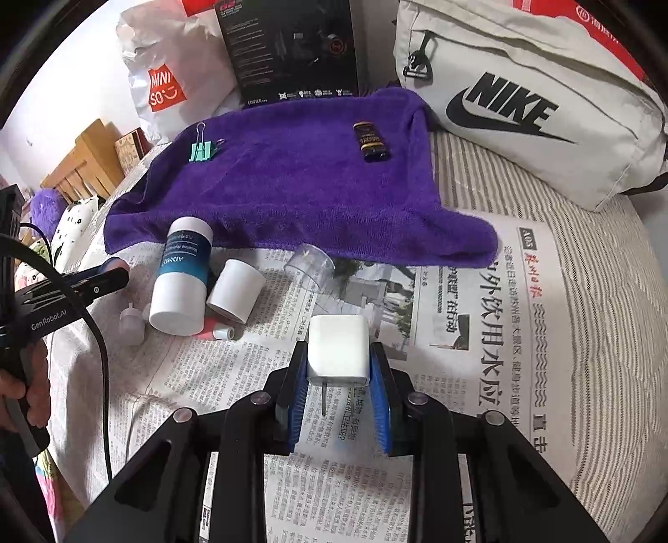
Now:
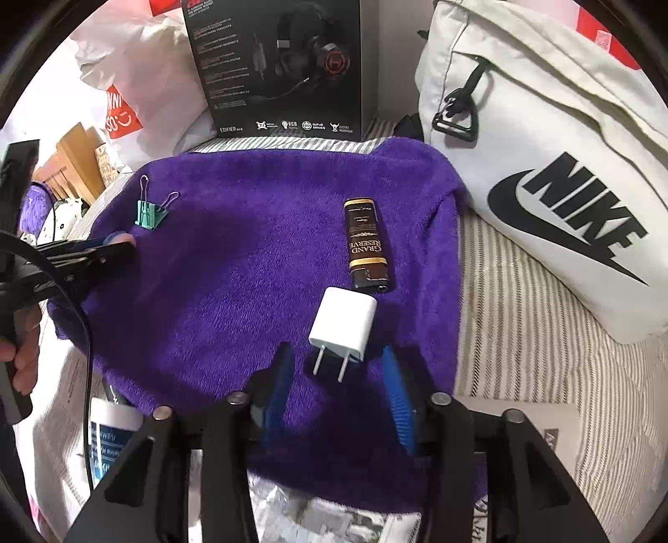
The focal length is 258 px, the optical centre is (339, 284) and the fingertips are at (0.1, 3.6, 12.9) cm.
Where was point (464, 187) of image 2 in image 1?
[429, 107]
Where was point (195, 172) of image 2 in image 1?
[241, 121]
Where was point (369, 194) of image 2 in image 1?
[369, 119]
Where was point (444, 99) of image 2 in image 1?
[409, 58]
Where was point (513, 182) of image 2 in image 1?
[459, 98]
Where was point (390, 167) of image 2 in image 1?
[381, 101]
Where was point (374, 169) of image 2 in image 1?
[371, 103]
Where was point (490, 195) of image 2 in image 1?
[447, 110]
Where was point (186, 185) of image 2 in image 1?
[233, 131]
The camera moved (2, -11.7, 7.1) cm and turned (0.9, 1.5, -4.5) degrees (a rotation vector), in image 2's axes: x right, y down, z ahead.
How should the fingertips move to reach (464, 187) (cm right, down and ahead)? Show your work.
In image 1: (429, 107)
Lens distortion: too large to triangulate
Depth ≈ 15.7 cm
Right of the camera ≈ 8.8 cm
Down from the camera ≈ -6.8 cm
From the fingertips = (right, down, depth) − fingertips = (8.8, -6.8, 15.7) − (0.1, 3.6, 12.9) = (8.7, -10.4, 2.8) cm
Between the fingers? no
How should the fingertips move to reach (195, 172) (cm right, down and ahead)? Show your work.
In image 1: (241, 121)
Lens distortion: too large to triangulate
Depth ≈ 21.6 cm
Right of the camera ≈ -14.8 cm
Down from the camera ≈ -11.5 cm
From the fingertips = (right, down, depth) − fingertips = (-14.8, -11.5, 21.6) − (0.1, 3.6, 12.9) = (-14.9, -15.1, 8.7) cm
Between the fingers? no
